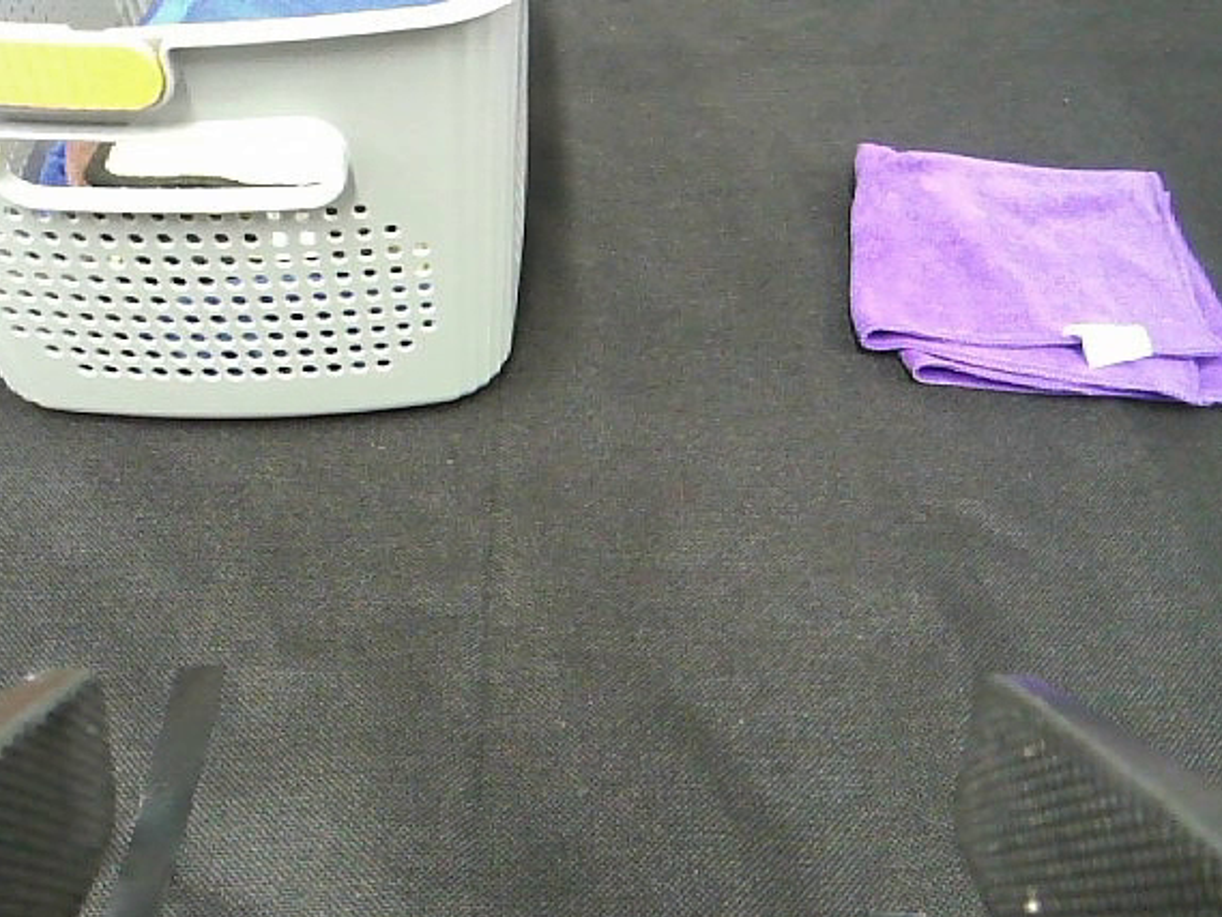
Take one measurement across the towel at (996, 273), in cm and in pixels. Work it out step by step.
Physical size: about 17.0 cm
Edge pixels: (853, 259), (1216, 295)
Apparent size = sqrt((1216 - 853)^2 + (295 - 259)^2) = 365 px
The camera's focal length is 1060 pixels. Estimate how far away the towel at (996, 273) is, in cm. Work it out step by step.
Distance = focal length * physical size / apparent size = 1060 * 17.0 / 365 = 49.4 cm
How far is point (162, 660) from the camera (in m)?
0.39
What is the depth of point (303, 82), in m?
0.33
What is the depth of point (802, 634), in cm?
39.9
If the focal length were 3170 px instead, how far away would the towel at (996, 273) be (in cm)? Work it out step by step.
Distance = focal length * physical size / apparent size = 3170 * 17.0 / 365 = 147.6 cm
